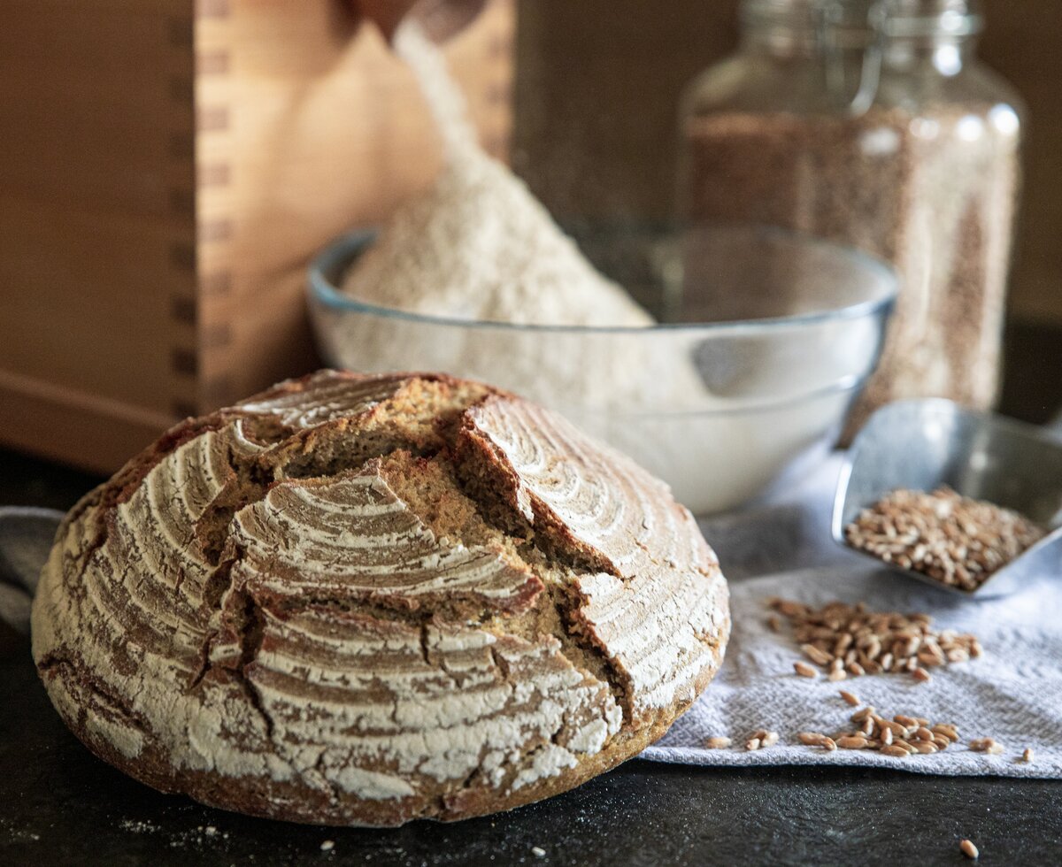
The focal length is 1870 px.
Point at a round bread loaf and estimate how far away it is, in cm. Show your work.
Location: (378, 605)
Edges: (33, 616), (723, 594)
Apparent size = √((723 - 33)² + (616 - 594)²) = 690 px
Real size ≈ 21.8 cm
Depth = focal length · real size / apparent size = 1870 · 21.8 / 690 = 59.1 cm
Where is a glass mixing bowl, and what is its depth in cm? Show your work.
Location: (665, 375)
Edges: (318, 341), (874, 362)
Apparent size = √((874 - 318)² + (362 - 341)²) = 556 px
Real size ≈ 23.1 cm
Depth = focal length · real size / apparent size = 1870 · 23.1 / 556 = 77.7 cm
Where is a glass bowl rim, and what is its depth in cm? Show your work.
Location: (732, 326)
Edges: (311, 292), (893, 304)
Apparent size = √((893 - 311)² + (304 - 292)²) = 582 px
Real size ≈ 24.7 cm
Depth = focal length · real size / apparent size = 1870 · 24.7 / 582 = 79.4 cm
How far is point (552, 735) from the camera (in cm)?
57.8
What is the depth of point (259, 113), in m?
0.800
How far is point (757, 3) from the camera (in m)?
0.882
